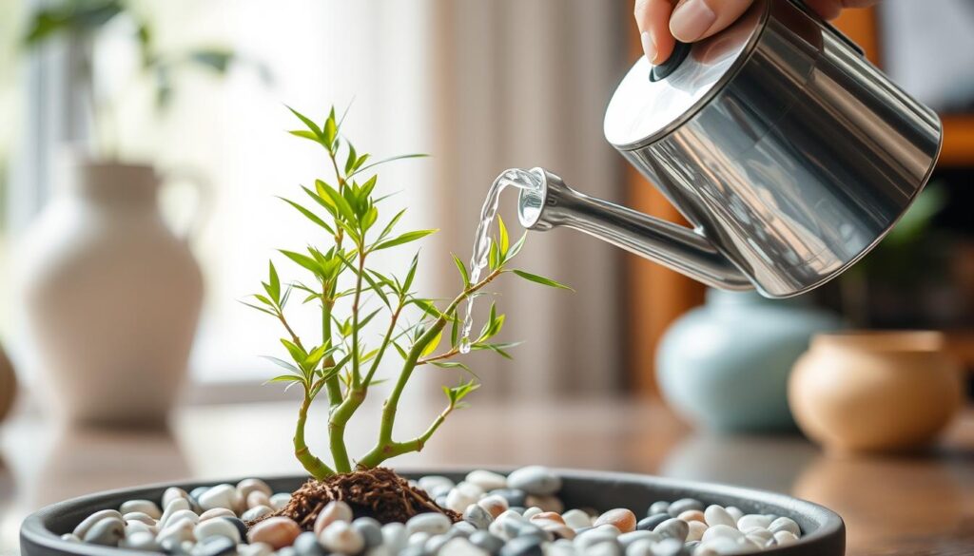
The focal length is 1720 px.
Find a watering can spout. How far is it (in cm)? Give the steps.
Position in the image: (626, 231)
Edges: (521, 190), (753, 285)
Span in pixels = sqrt((753 - 521)**2 + (285 - 190)**2) = 251 px
Real span ~ 9.7 cm
Distance from the camera = focal length * real span / span in pixels = 1720 * 9.7 / 251 = 66.5 cm
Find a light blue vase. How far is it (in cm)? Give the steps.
Position in the image: (736, 359)
Edges: (668, 402), (824, 311)
Span in pixels = sqrt((824 - 668)**2 + (402 - 311)**2) = 181 px
Real span ~ 13.6 cm
Distance from the camera = focal length * real span / span in pixels = 1720 * 13.6 / 181 = 129.2 cm
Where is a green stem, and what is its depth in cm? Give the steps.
Position in the image: (407, 373)
Edges: (362, 467), (496, 270)
Span in pixels = sqrt((496 - 362)**2 + (467 - 270)**2) = 238 px
Real span ~ 8.8 cm
Distance from the camera = focal length * real span / span in pixels = 1720 * 8.8 / 238 = 63.6 cm
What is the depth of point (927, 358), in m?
1.149
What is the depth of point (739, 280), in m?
0.710
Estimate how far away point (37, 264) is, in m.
1.265
